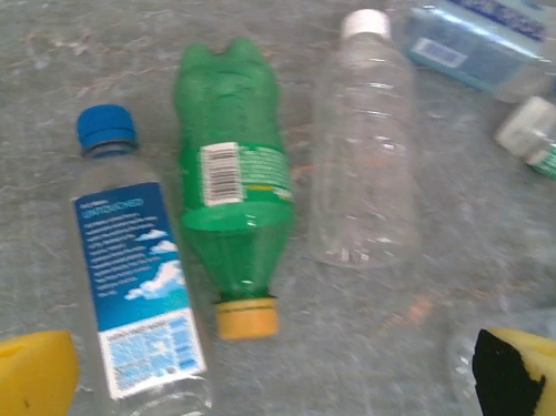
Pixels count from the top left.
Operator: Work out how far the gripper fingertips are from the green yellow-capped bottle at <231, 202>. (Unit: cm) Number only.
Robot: 11.7
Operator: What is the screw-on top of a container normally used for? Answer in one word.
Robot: Sealing
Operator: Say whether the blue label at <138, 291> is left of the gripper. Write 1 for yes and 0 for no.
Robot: 1
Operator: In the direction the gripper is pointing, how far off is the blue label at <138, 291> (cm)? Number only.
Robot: 8.3
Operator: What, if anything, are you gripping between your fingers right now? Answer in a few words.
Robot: Nothing
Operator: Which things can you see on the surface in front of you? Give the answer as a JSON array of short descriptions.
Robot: ["clear bottle with blue cap and blue label", "green bottle with yellow-orange cap", "clear bottle with white cap", "clear bottle with blue label, partly in view", "white-capped item with green label, partly in view"]
